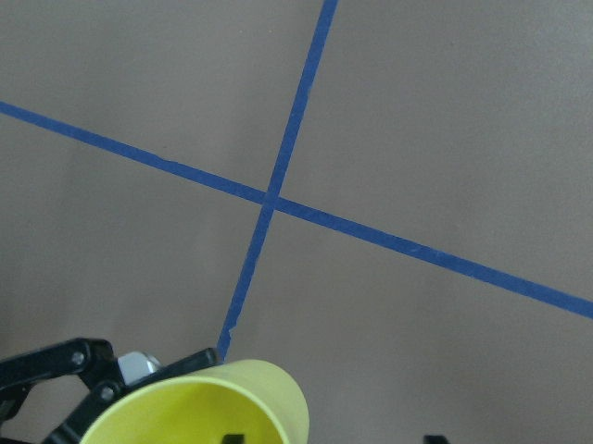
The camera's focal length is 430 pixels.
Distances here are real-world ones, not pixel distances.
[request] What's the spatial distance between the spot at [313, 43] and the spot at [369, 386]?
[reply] Around 24.9 cm.
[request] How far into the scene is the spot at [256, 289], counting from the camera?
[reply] Around 32.2 cm.
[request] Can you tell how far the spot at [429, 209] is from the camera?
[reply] Around 29.0 cm.
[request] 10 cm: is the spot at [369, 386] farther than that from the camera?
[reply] Yes.
